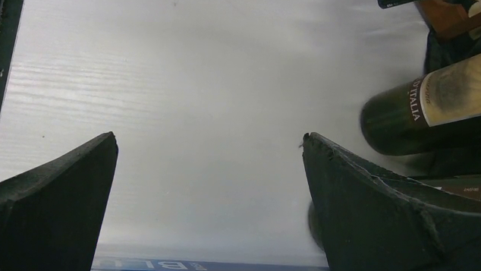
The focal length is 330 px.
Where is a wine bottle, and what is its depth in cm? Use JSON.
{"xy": [465, 105], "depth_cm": 26.2}
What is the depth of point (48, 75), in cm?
29.4
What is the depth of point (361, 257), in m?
0.092
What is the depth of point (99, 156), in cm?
12.5
